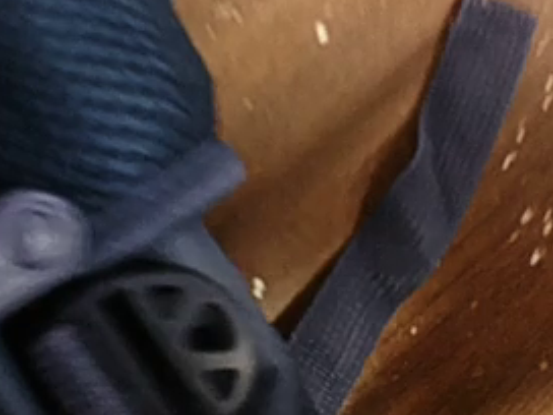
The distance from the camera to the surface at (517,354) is 205 mm.
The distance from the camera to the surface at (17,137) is 98 mm.
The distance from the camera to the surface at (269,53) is 185 mm.
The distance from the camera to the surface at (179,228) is 104 mm.
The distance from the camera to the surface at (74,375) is 98 mm.
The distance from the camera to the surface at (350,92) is 190 mm.
